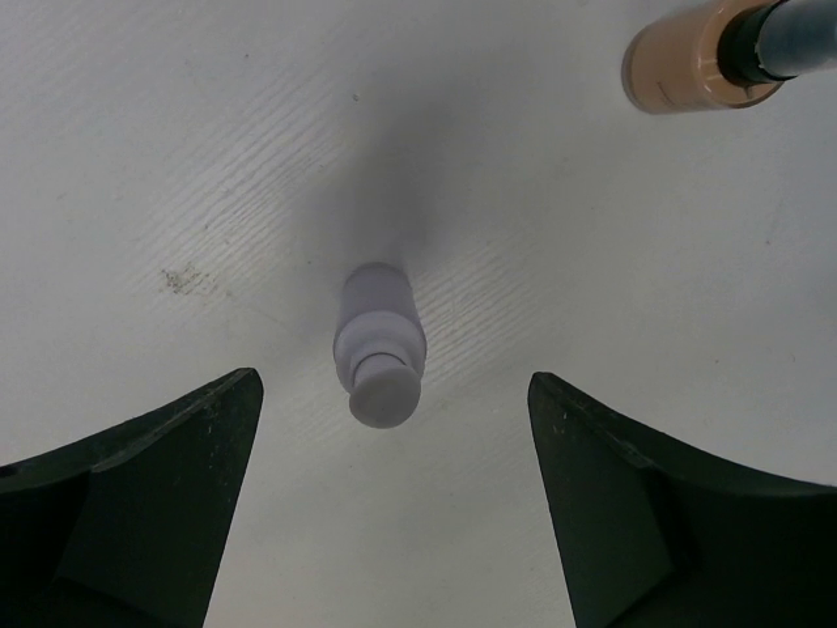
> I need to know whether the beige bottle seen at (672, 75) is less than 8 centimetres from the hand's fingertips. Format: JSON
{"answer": false}
